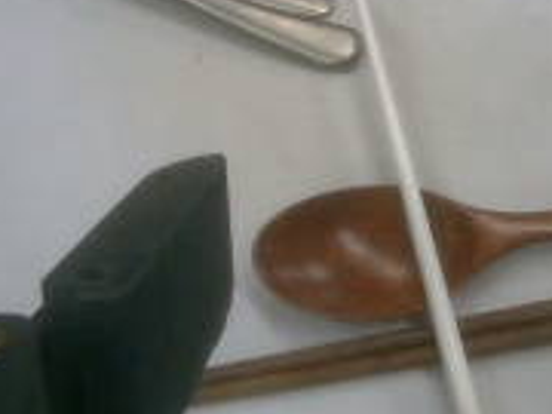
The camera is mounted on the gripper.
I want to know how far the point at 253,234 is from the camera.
about 21.9 centimetres
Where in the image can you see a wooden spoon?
351,249
